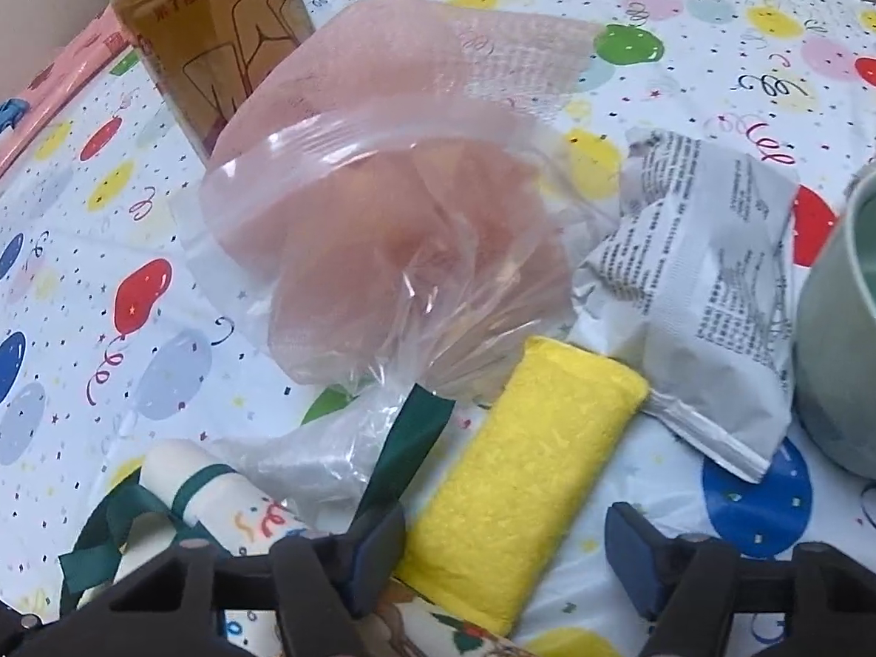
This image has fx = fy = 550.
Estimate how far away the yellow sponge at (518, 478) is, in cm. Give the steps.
True size: about 3.9 cm
Endpoints: (464, 447), (577, 512)
Size in the image = sqrt((577 - 464)^2 + (512 - 447)^2) = 130 px
Depth = focal length * true size / size in the image = 550 * 3.9 / 130 = 16.5 cm
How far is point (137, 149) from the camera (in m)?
0.31
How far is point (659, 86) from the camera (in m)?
0.26
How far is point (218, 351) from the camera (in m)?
0.21
